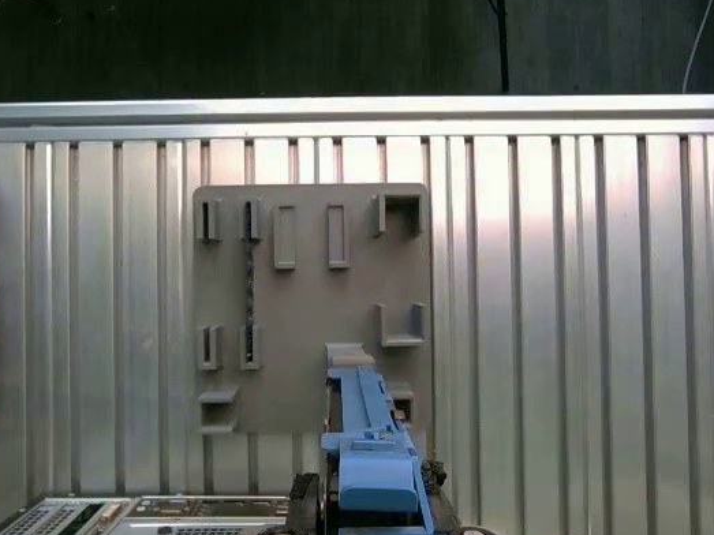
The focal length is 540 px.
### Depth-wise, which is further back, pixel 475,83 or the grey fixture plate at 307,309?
Pixel 475,83 is the farther one.

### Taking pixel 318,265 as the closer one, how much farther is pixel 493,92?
Roughly 86.9 centimetres farther from the camera.

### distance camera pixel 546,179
Depth: 49.9 centimetres.

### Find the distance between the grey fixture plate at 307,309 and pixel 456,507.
About 22.2 centimetres, straight-line.

